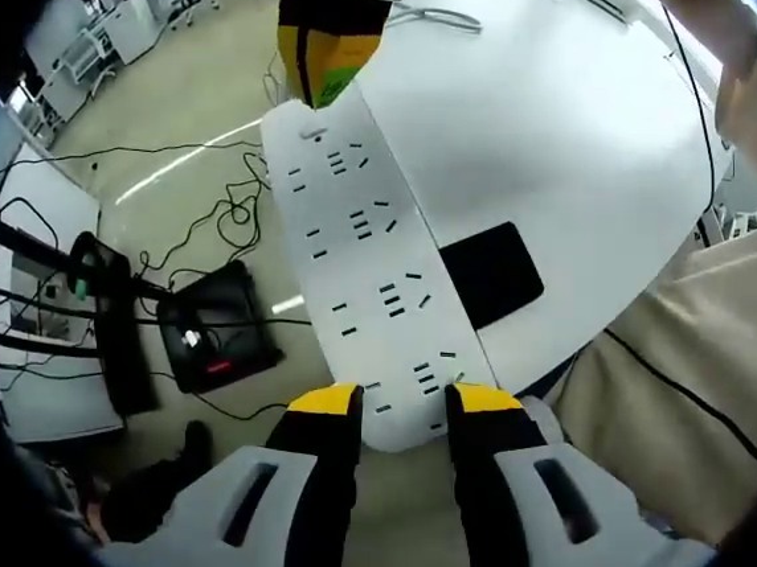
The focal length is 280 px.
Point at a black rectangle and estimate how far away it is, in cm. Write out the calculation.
Pixel: (490, 264)
Edges: (476, 234), (511, 313)
Size in the image = √((511 − 476)² + (313 − 234)²) = 86 px
Real size ≈ 5.0 cm
Depth = focal length × real size ÷ size in the image = 280 × 5.0 ÷ 86 = 16.3 cm
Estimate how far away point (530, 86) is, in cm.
21.3
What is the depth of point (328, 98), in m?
0.12
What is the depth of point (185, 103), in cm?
106.3
